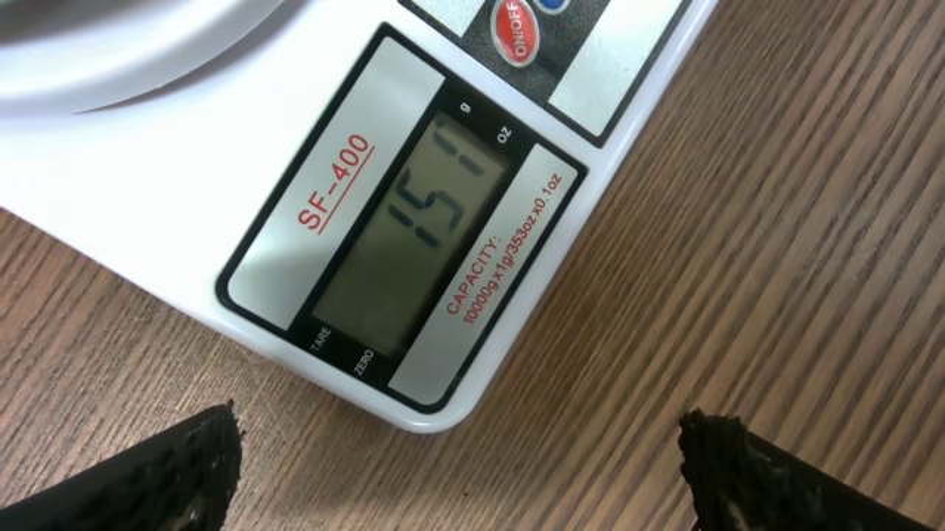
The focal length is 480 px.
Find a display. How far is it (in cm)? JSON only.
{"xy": [428, 211], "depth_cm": 10.5}
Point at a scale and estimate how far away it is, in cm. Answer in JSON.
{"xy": [343, 193], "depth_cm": 10.1}
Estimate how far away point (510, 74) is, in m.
0.11
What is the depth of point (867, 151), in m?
0.14
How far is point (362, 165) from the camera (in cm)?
10.1
